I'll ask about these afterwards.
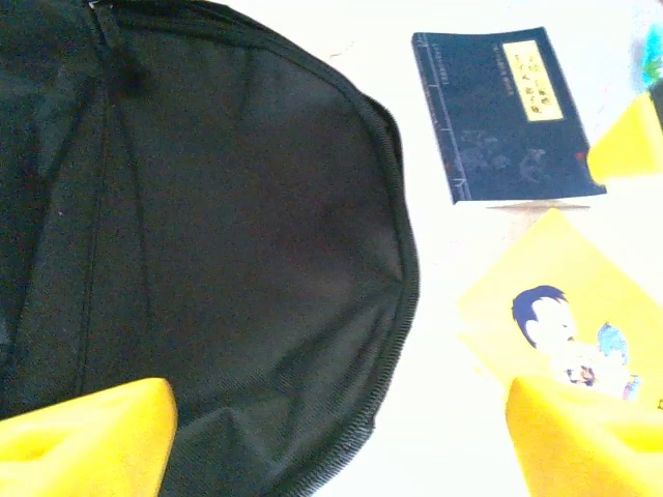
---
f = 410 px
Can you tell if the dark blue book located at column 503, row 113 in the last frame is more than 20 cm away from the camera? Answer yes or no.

yes

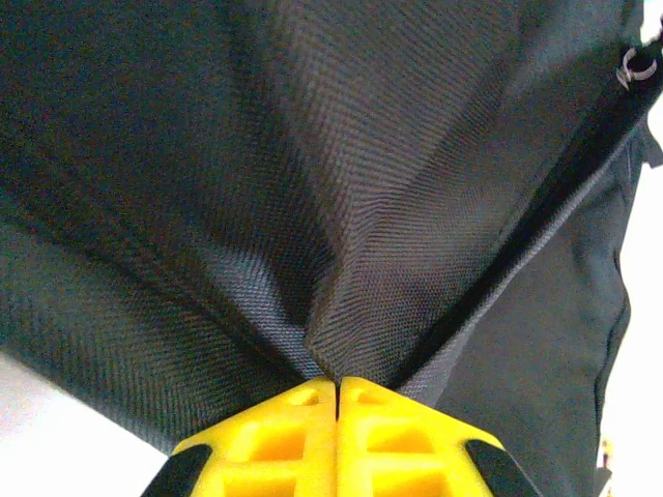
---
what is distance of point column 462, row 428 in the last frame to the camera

roughly 6.7 cm

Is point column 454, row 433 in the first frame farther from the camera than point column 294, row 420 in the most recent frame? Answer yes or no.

yes

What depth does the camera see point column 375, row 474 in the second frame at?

roughly 5.8 cm

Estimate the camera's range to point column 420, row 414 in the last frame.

roughly 7.2 cm

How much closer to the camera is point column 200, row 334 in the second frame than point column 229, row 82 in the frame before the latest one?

17.9 cm

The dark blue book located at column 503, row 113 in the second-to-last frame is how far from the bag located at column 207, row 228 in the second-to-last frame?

roughly 27.4 cm

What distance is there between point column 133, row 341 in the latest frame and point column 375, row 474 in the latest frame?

roughly 4.9 cm

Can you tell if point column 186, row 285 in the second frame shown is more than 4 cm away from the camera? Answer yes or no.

yes

